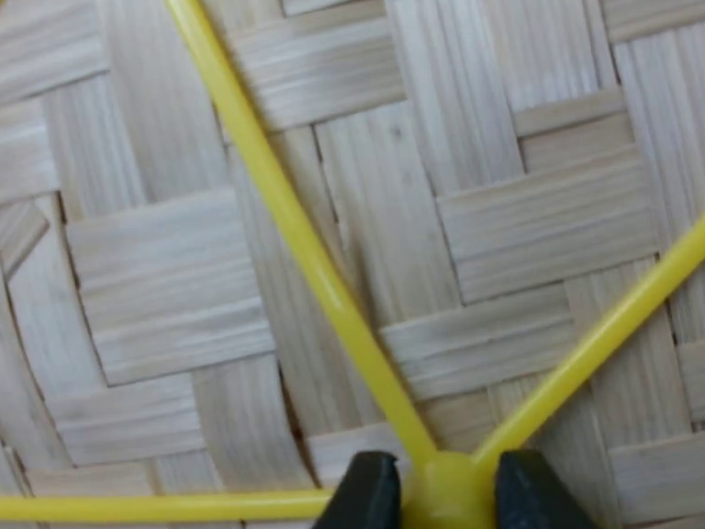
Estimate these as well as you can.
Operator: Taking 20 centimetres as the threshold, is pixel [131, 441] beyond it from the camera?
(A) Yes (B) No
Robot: (B) No
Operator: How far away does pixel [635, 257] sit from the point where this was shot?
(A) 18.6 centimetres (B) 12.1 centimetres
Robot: (B) 12.1 centimetres
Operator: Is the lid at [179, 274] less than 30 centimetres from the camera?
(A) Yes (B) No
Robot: (A) Yes
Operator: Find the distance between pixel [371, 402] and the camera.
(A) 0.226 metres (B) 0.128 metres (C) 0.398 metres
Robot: (B) 0.128 metres
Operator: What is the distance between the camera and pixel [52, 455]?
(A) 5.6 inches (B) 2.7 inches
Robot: (A) 5.6 inches
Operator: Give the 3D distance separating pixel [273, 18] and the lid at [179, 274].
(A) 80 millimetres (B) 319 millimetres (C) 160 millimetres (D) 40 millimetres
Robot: (D) 40 millimetres
